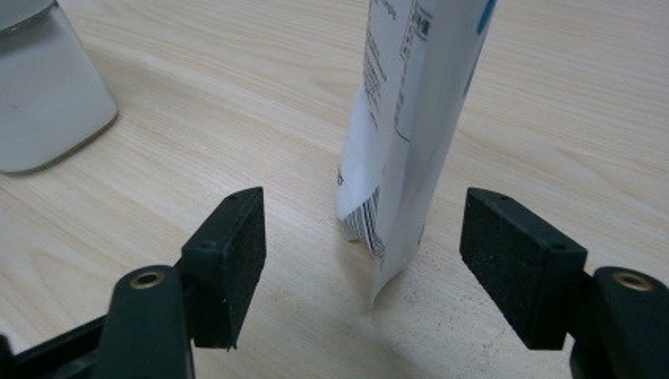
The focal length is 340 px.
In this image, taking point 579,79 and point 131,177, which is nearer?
point 131,177

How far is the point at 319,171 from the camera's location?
0.614 feet

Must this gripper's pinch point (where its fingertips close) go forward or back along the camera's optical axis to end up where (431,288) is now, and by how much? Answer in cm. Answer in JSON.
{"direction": "forward", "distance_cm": 3.4}

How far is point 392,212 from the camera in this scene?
9.2 centimetres

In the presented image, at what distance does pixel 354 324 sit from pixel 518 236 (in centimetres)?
8.2

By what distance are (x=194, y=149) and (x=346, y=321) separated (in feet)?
0.42

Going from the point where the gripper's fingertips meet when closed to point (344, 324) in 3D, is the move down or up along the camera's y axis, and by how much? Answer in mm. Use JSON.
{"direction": "down", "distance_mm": 47}

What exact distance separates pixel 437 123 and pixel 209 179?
14.3 cm

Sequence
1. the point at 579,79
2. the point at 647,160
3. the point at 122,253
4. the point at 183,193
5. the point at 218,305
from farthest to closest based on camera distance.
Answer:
1. the point at 579,79
2. the point at 647,160
3. the point at 183,193
4. the point at 122,253
5. the point at 218,305

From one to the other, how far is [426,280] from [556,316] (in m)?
0.08

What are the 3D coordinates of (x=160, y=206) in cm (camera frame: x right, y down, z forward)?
(-8.7, 0.8, 17.1)

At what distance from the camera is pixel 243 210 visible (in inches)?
3.30

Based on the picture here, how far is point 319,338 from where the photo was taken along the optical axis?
13.3 centimetres

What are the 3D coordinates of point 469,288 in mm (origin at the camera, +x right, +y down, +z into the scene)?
(58, 43, 147)

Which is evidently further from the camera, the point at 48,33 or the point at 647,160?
the point at 647,160

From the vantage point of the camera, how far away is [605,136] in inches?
8.26

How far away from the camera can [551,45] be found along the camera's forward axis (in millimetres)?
280

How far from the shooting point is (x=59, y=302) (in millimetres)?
139

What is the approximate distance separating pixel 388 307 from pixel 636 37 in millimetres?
330

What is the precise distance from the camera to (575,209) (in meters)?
0.17

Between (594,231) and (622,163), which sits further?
(622,163)

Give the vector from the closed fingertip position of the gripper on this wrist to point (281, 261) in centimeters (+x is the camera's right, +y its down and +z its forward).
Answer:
(-3.2, 2.6, 4.1)

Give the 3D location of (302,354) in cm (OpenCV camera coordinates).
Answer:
(-1.2, 6.2, 12.9)

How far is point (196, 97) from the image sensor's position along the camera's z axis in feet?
0.74

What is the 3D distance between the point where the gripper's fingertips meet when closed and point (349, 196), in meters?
0.03

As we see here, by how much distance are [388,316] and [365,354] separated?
18 millimetres

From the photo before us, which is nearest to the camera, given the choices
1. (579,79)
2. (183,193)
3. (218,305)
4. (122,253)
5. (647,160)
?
(218,305)
